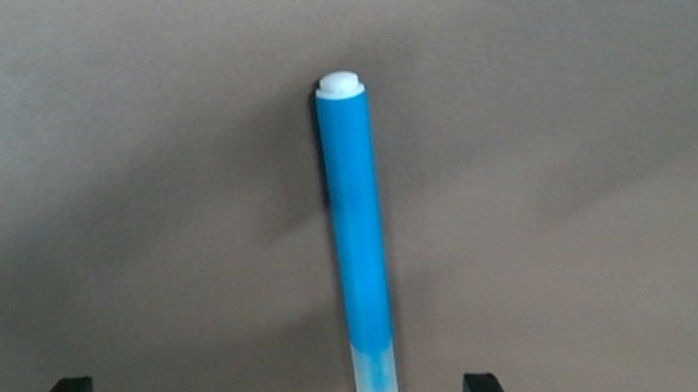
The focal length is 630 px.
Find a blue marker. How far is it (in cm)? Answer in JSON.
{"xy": [344, 125], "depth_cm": 19.1}
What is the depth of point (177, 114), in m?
0.202
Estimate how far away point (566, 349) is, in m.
0.239
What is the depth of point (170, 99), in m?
0.201
